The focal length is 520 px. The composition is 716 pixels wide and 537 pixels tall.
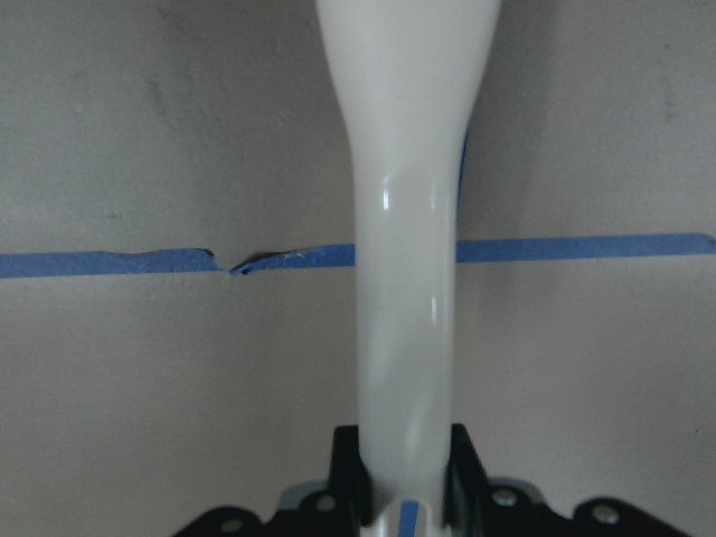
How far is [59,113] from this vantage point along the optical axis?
0.516 ft

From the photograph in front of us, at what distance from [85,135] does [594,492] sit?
30.6cm

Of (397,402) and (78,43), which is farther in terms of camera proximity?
(78,43)

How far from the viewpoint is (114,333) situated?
0.676 ft

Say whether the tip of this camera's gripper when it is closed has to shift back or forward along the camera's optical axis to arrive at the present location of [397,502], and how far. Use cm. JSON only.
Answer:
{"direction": "back", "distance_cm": 3.2}

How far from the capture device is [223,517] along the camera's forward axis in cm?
10.5

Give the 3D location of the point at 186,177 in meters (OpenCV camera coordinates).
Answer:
(-0.057, -0.031, 0.172)

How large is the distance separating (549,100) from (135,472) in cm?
24.6

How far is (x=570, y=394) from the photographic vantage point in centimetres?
24.5

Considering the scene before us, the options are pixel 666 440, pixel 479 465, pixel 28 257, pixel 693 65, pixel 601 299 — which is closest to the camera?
pixel 479 465

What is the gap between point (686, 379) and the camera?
0.245 metres

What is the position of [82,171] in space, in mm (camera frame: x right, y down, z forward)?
(-90, -32, 168)

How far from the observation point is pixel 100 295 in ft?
0.641

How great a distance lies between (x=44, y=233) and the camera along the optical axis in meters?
0.179

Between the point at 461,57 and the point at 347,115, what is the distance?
0.087ft

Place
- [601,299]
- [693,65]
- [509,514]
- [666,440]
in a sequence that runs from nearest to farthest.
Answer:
1. [509,514]
2. [693,65]
3. [601,299]
4. [666,440]

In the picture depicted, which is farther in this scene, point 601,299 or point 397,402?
point 601,299

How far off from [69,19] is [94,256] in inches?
3.11

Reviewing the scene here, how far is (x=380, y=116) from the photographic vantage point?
0.354ft

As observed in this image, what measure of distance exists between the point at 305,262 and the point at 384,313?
8.0cm

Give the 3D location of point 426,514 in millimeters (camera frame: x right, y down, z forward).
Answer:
(17, 62, 132)

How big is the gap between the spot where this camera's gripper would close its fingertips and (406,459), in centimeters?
3.6

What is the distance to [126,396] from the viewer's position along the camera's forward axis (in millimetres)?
226

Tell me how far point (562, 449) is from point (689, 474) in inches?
3.41

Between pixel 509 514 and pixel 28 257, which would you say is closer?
pixel 509 514

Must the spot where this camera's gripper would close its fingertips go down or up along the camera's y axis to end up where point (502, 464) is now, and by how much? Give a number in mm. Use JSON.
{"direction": "down", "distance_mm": 45}

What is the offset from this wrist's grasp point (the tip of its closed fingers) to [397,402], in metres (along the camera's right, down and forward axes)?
(-0.003, -0.027, -0.038)
